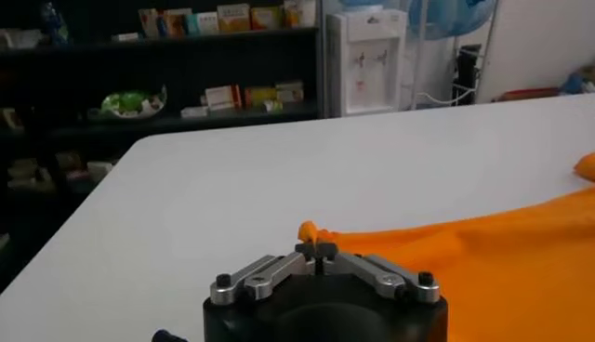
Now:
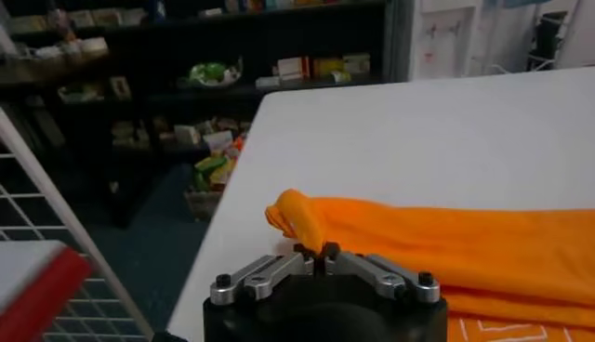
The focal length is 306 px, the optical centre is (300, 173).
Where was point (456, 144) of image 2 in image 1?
[361, 211]
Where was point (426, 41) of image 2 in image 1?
[355, 69]
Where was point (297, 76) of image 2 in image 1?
[227, 106]
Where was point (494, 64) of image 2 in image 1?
[422, 92]
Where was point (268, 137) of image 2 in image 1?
[110, 205]
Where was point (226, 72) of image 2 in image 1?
[144, 102]
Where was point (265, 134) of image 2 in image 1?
[109, 200]
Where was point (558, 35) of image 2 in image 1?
[476, 66]
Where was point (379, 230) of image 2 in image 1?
out of view
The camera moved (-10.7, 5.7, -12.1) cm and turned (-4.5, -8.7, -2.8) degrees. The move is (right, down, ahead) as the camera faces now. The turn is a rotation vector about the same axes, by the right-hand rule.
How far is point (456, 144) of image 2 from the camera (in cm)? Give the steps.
Same point in image 1: (361, 211)
Lens distortion: small
With the camera's turn undone = (361, 211) rotated by (4.5, 8.7, 2.8) degrees = (409, 192)
Shift in y = 192 − 144 = 48 px
Pixels from centre = 192 − 173 = 19 px
Depth = (focal length × move down − pixels from centre × move ahead) / shift = (306 × 5.7 − 19 × (-12.1)) / 48 = (1744.2 − (-229.9)) / 48 = 1974.1 / 48 = 41.1 cm
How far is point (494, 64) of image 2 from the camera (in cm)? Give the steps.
Same point in image 1: (422, 92)
Lens distortion: small
With the camera's turn undone = (422, 92) rotated by (4.5, 8.7, 2.8) degrees = (489, 66)
Shift in x = 489 − 494 = -5 px, too small to triangulate
Depth by eye ≈ 181.6 cm
